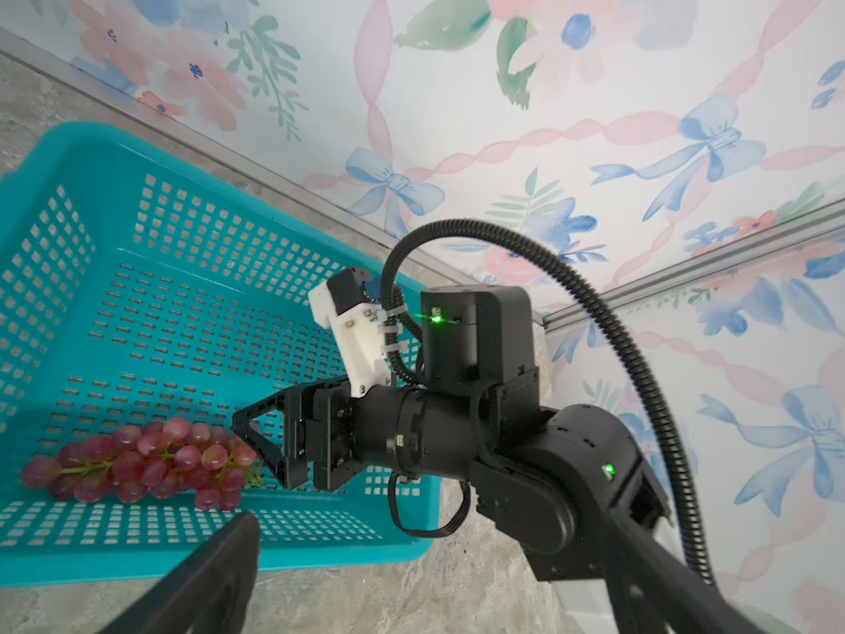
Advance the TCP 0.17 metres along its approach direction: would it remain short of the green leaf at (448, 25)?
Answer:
yep
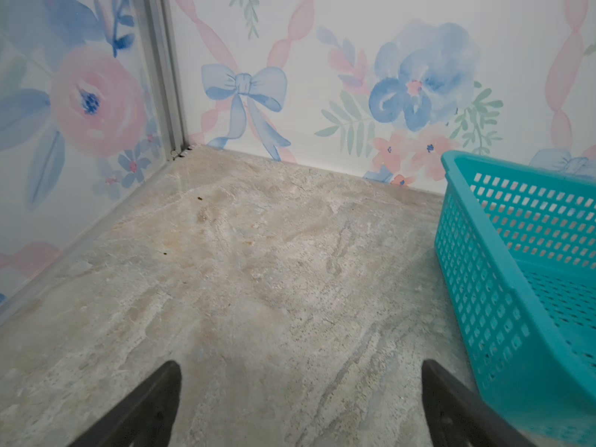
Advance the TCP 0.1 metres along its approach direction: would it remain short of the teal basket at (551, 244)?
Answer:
yep
